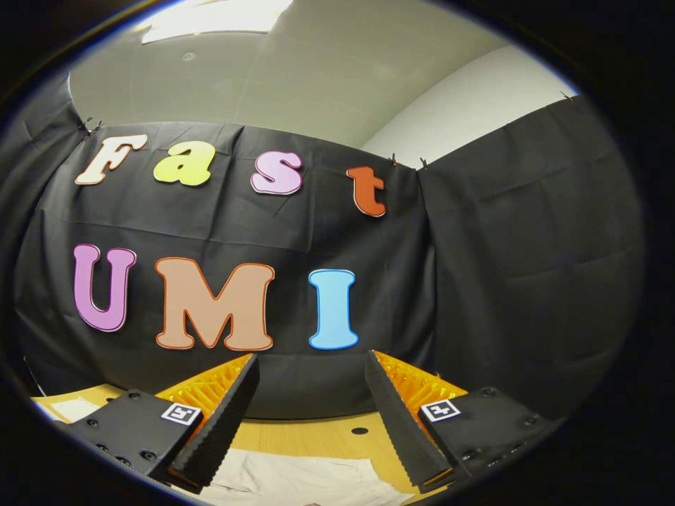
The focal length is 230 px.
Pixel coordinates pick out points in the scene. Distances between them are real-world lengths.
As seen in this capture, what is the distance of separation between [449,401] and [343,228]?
741 mm

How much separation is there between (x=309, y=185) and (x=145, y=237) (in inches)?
23.47

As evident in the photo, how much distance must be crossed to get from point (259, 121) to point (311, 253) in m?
1.615

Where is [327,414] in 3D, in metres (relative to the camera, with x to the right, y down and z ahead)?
(-0.014, 0.631, 0.589)

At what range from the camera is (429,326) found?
0.860m

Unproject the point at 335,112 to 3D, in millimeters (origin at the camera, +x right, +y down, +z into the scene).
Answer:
(20, -1301, 1498)

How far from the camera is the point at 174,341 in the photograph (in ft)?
1.528

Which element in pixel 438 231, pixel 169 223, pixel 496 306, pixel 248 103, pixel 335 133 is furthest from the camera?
pixel 335 133

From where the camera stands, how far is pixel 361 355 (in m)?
0.677

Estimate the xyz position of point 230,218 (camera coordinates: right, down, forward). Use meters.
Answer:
(-0.329, -0.123, 0.636)

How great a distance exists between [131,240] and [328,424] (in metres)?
0.949

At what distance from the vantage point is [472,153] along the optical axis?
0.847 meters

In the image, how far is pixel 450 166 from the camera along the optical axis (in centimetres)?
96.2

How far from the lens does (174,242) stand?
1.772 feet

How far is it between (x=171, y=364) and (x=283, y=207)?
0.678 m

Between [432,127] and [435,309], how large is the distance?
4.001 feet

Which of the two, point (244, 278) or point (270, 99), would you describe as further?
point (270, 99)

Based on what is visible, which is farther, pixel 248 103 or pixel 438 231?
pixel 248 103

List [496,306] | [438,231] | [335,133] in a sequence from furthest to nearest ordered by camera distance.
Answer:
[335,133]
[438,231]
[496,306]

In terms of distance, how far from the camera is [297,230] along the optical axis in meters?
0.713

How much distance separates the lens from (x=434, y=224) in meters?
1.022

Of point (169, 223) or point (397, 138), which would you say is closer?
point (169, 223)

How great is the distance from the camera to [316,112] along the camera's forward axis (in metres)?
1.495
